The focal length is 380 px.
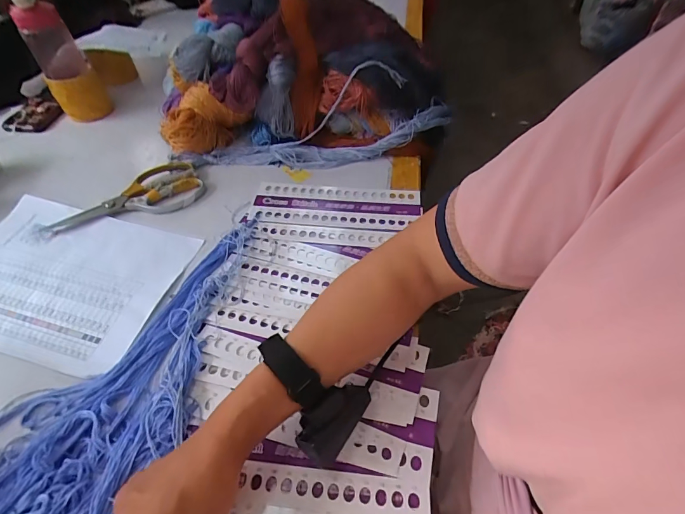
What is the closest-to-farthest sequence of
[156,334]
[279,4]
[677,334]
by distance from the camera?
[677,334] → [156,334] → [279,4]

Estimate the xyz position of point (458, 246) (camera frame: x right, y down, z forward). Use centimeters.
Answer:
(8.6, -0.8, 28.1)

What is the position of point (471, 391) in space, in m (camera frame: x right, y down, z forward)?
(0.149, 0.156, 0.438)

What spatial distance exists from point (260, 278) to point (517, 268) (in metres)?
0.304

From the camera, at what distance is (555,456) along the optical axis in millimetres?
204

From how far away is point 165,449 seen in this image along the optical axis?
341mm

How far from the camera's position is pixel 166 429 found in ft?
1.140

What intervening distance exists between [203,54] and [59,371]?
48.6 centimetres

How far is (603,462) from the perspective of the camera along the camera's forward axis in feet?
0.589

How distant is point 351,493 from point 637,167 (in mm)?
309

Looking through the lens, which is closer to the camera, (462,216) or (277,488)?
(462,216)

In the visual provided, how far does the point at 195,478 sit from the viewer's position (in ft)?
0.872

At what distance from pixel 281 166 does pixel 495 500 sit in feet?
1.719

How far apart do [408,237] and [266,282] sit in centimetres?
20.3

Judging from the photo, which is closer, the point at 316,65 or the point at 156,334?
the point at 156,334

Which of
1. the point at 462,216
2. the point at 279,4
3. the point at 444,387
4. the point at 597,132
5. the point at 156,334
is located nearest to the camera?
the point at 597,132

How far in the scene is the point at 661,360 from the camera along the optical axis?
16.1 cm

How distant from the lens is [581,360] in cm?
19.3

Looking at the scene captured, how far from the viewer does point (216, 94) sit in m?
0.582

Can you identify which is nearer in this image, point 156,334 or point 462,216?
point 462,216

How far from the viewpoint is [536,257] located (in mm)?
248

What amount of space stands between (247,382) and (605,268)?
10.04 inches

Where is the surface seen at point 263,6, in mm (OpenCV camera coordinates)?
(-123, -390, 590)
